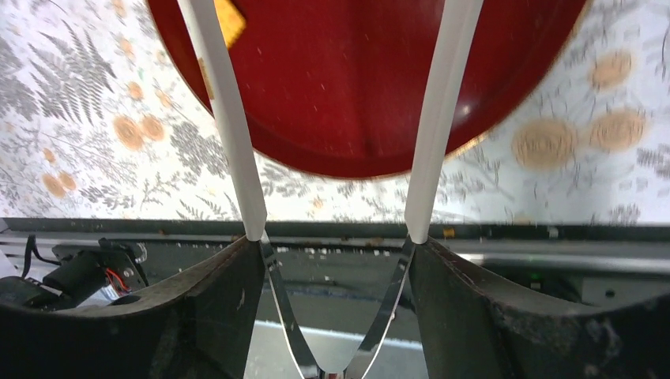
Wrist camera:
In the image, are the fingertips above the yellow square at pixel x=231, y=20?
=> No.
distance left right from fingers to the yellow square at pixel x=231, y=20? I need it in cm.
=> The lateral offset of the yellow square at pixel x=231, y=20 from the gripper fingertips is 8.2 cm to the left.
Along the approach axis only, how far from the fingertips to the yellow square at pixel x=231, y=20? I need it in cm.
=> Projected onto the approach axis, the distance from the fingertips to the yellow square at pixel x=231, y=20 comes to 18.7 cm.
